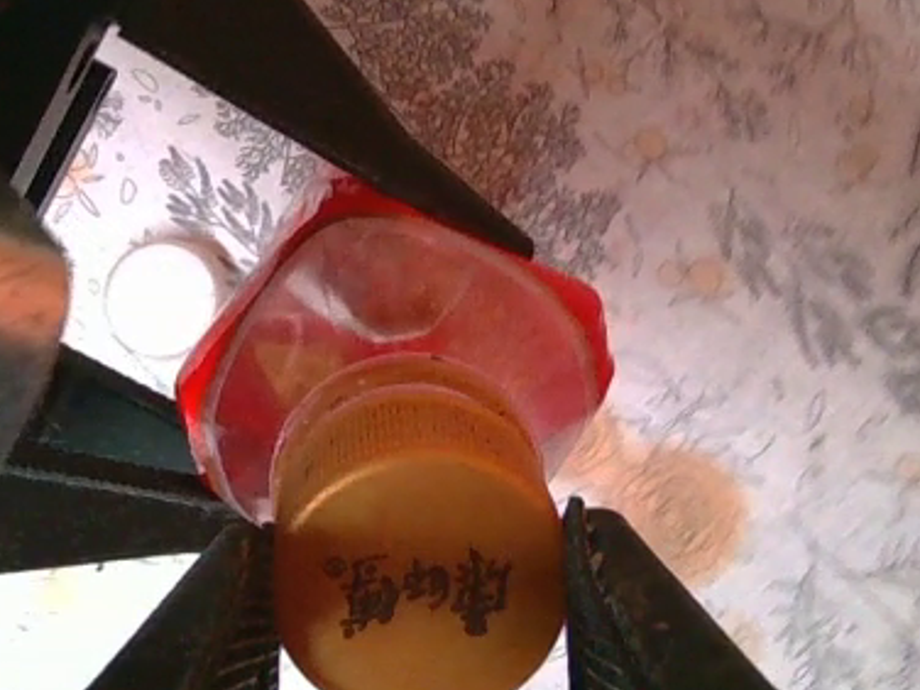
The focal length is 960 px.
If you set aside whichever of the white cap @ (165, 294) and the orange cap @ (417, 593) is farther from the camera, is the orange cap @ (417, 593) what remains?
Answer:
yes
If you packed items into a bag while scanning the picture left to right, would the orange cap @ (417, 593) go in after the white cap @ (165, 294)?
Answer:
yes
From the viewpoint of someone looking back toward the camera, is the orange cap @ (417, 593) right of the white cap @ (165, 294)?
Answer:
no
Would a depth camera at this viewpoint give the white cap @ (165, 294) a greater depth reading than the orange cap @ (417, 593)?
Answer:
yes
